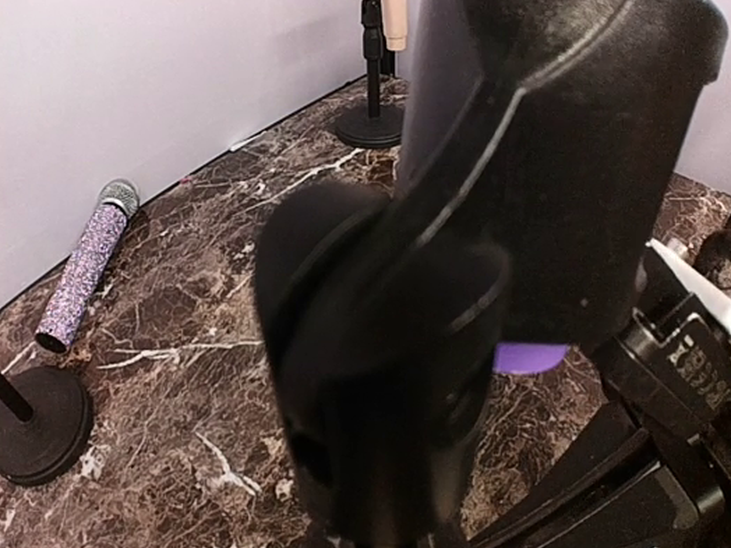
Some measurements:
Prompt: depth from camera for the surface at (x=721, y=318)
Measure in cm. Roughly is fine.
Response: 7

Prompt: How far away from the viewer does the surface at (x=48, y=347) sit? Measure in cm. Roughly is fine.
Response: 38

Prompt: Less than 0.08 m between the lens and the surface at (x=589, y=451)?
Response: No.

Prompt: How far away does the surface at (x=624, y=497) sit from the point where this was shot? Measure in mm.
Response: 115

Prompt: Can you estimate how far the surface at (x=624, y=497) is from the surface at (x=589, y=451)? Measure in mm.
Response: 22

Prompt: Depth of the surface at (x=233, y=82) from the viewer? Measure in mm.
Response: 605

